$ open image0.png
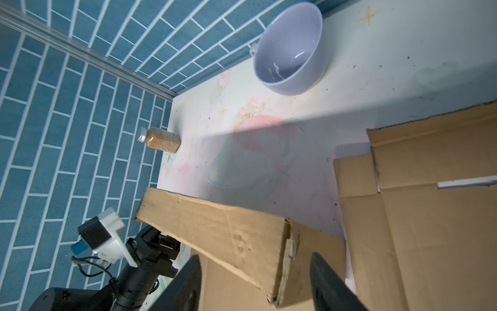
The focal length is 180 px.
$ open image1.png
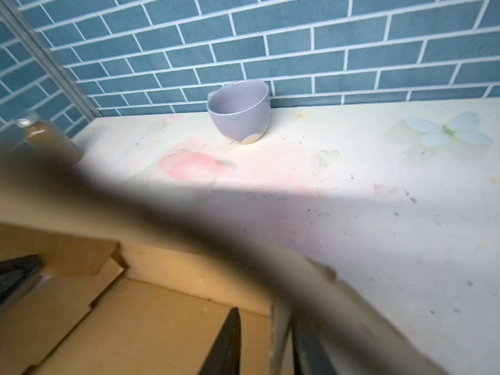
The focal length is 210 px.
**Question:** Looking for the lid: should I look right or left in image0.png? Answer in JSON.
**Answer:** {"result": "left"}

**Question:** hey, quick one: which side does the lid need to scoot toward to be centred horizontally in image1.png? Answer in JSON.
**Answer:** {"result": "right"}

